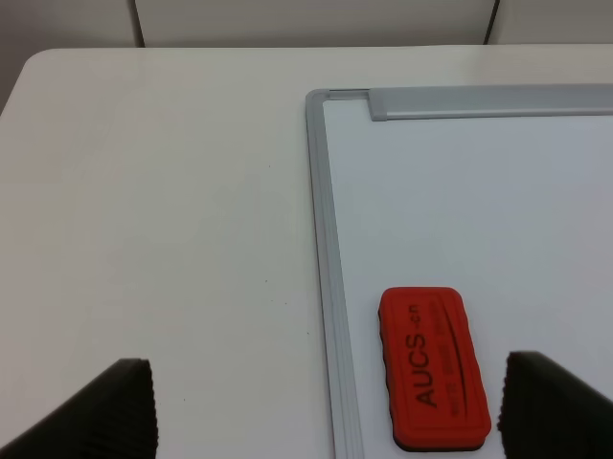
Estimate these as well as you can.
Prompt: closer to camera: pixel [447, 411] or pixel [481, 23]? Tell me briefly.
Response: Pixel [447, 411] is the nearer one.

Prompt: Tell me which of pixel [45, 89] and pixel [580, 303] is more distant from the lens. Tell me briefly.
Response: Pixel [45, 89], it's more distant.

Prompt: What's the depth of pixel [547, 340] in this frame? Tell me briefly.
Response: Its depth is about 16.4 inches.

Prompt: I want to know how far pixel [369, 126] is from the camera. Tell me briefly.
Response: About 22.2 inches.

